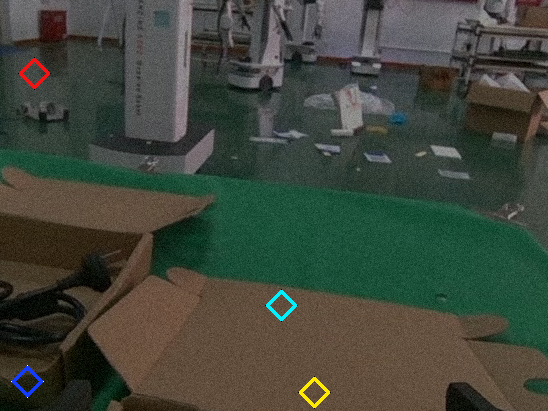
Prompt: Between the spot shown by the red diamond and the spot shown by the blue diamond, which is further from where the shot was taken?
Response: The spot shown by the red diamond.

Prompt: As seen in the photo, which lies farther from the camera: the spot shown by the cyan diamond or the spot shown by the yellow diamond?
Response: The spot shown by the cyan diamond.

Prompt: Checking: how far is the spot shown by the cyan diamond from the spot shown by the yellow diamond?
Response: 0.14m.

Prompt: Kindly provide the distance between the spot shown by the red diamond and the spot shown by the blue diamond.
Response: 6.04m.

